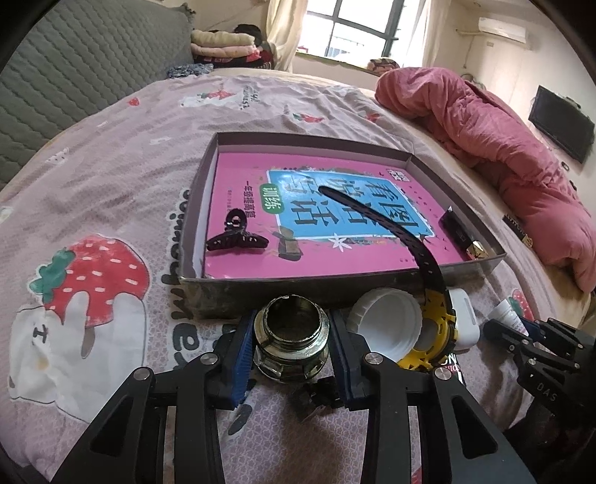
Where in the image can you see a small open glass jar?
(291, 346)

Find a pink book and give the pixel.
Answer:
(310,256)

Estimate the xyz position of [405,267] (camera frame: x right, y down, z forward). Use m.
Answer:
(0.091, 0.020, 0.181)

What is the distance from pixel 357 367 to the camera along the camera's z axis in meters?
0.071

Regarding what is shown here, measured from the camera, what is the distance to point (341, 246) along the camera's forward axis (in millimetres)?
185

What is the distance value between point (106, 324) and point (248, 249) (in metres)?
0.114

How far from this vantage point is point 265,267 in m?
0.157

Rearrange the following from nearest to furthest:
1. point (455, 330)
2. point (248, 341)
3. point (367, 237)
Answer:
1. point (248, 341)
2. point (455, 330)
3. point (367, 237)

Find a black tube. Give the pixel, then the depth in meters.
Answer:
(457, 232), 0.218 meters

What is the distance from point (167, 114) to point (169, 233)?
1.200 feet

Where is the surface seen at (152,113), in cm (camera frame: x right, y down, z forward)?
(-31.0, -28.2, 36.9)

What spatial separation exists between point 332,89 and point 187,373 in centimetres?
100.3

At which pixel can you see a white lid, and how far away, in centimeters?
(388,324), 13.1 centimeters

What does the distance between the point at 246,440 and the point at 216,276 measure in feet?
0.334

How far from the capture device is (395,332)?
0.436ft

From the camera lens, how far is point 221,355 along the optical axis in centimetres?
7.6

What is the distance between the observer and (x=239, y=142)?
10.72 inches

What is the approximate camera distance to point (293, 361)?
0.304 ft

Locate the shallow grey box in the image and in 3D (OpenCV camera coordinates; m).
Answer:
(260, 290), at (-0.019, 0.025, 0.118)

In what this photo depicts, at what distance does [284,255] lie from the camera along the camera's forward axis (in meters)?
0.168

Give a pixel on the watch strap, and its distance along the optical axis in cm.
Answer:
(373,215), 11.0 cm

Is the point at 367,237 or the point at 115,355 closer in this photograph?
the point at 115,355

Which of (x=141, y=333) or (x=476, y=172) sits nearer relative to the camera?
(x=141, y=333)
